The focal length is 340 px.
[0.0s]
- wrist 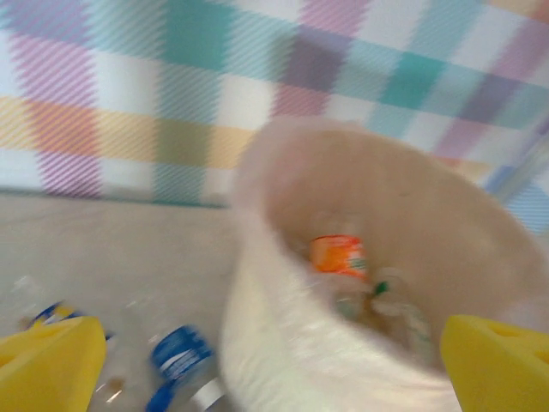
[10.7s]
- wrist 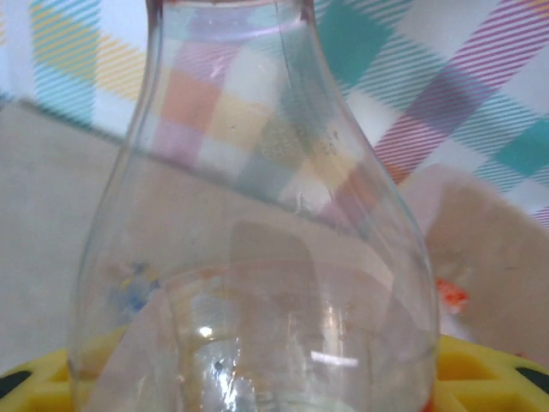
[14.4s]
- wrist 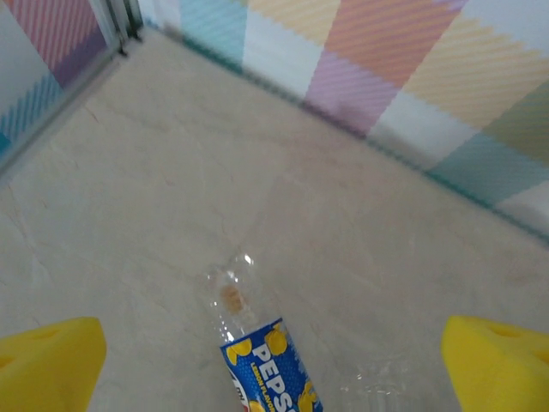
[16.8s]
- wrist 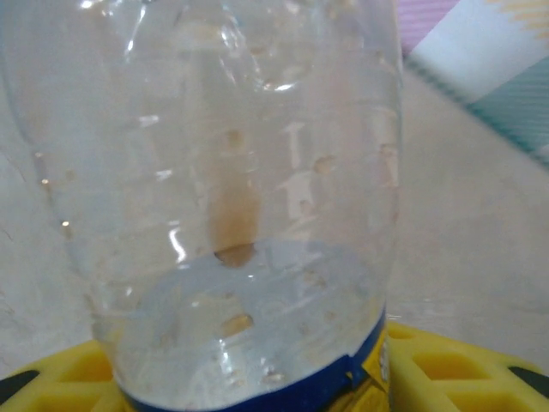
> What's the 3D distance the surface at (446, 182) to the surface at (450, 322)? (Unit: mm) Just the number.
127
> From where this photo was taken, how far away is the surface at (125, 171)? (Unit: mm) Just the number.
246
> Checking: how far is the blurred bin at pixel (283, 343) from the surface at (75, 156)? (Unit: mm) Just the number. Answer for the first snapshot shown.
489
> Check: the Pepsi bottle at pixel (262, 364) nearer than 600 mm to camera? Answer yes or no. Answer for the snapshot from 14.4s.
yes
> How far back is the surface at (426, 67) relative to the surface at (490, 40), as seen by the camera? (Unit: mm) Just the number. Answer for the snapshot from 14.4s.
44
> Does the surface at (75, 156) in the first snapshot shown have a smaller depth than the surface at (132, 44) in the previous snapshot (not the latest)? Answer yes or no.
no
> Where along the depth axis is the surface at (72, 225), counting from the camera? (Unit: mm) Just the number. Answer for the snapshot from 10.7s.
448
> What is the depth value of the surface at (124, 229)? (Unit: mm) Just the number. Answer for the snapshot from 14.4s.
325
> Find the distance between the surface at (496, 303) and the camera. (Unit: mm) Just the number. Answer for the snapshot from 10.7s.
387
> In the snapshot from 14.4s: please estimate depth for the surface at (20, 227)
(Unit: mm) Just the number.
313
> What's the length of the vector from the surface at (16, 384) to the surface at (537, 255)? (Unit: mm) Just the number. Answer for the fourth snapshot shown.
405
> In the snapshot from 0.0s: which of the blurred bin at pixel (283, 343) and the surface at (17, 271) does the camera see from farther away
surface at (17, 271)
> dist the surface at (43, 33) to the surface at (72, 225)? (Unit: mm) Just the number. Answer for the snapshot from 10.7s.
269
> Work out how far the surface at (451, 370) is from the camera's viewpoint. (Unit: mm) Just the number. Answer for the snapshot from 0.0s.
89
